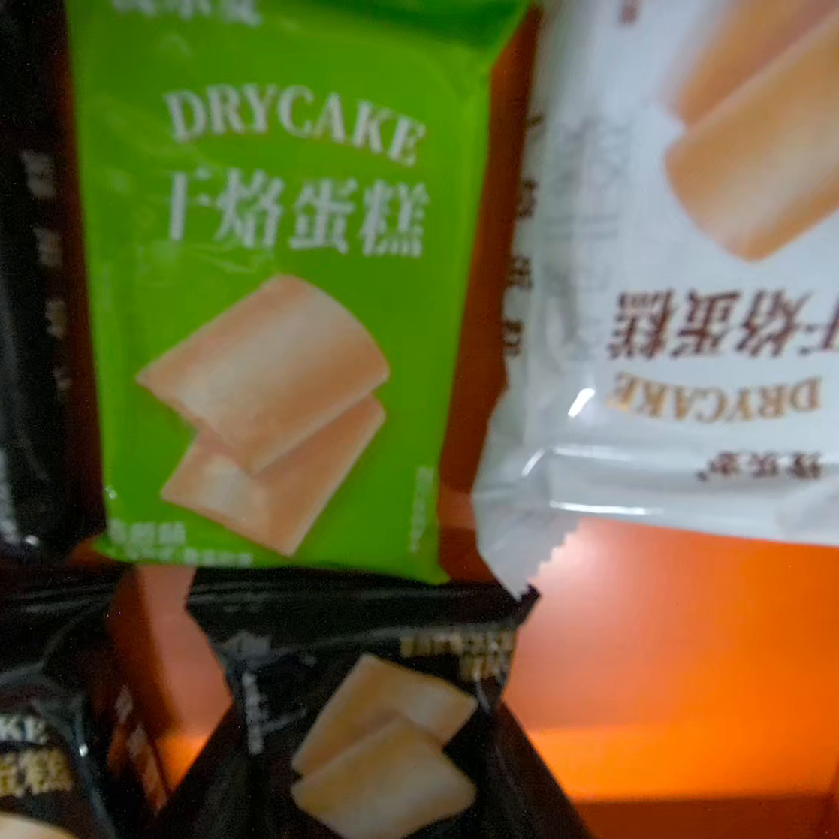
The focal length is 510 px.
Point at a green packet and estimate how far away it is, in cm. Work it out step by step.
Position in the image: (285, 126)
Opposite edges: (89, 290), (466, 290)
Span in the image = 466 - 89 = 377 px
Physical span: about 4.2 cm
Distance = focal length * physical span / span in the image = 510 * 4.2 / 377 = 5.7 cm
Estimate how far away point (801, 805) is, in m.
0.098
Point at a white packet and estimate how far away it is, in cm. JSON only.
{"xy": [750, 152], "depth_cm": 5.1}
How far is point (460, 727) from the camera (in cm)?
7.1
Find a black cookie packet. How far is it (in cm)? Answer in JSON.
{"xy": [370, 783], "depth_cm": 6.9}
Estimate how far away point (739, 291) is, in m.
0.054
